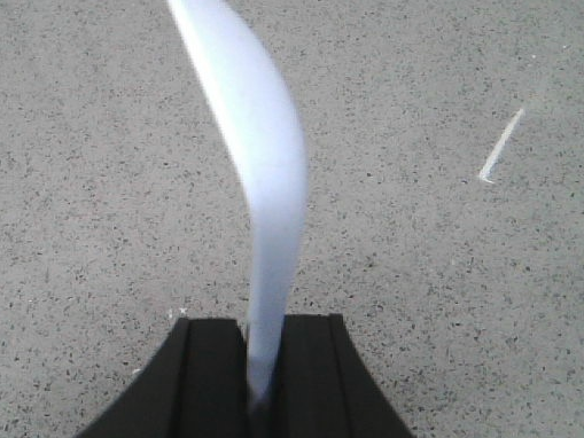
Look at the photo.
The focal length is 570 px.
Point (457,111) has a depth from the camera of 16.7 inches.
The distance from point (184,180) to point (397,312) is 6.7 inches.
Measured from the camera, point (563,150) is 16.3 inches away.
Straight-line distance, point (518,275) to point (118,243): 10.3 inches.
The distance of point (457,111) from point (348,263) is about 5.8 inches.
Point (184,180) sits 15.5 inches from the camera.
